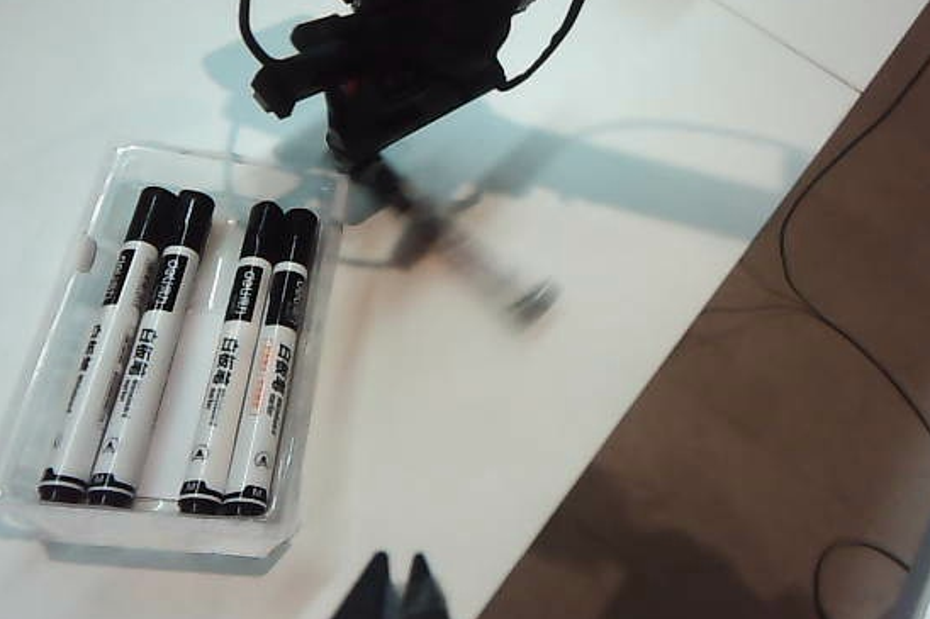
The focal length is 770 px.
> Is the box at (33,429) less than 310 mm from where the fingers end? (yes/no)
yes
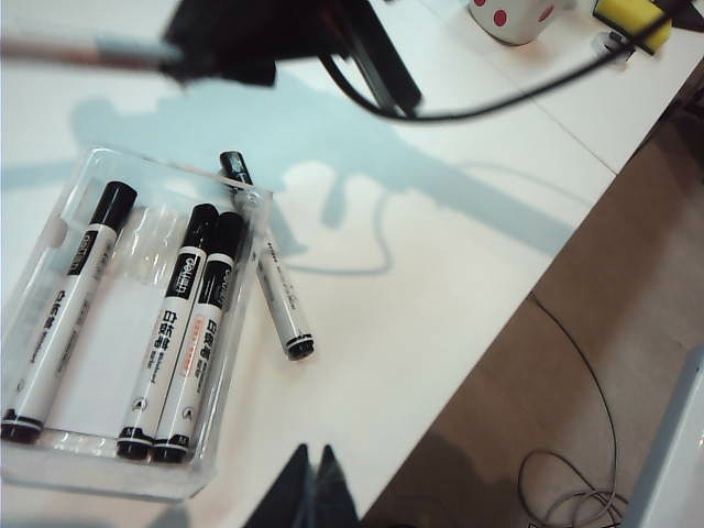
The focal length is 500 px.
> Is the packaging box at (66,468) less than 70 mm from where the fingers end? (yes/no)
no
